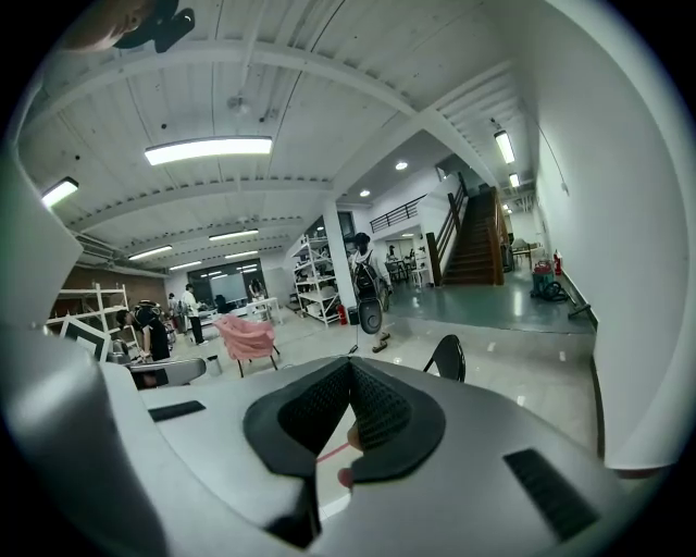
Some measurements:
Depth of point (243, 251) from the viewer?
About 4.99 m.

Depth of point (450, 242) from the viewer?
About 4.36 m.

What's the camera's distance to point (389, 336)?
About 2.39 m.

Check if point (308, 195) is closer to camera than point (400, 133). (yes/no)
No.

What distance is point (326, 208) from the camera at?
About 3.39 m.

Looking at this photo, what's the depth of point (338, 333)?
About 2.97 m.

